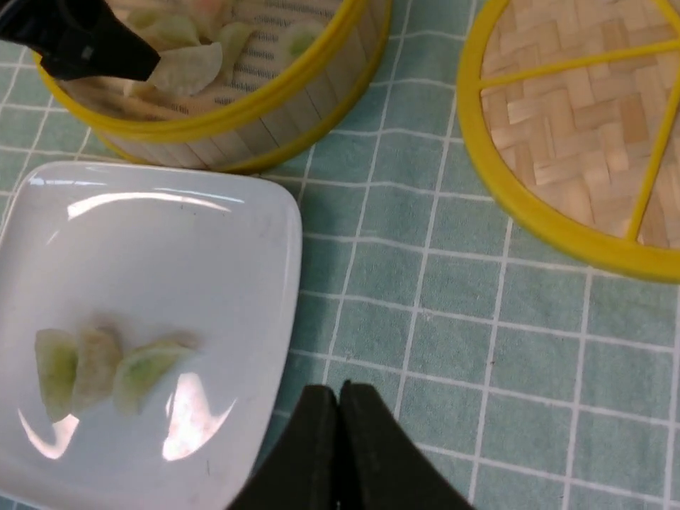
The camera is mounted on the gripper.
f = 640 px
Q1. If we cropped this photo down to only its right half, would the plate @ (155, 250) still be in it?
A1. No.

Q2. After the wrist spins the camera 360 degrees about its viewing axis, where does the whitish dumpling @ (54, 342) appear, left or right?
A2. Left.

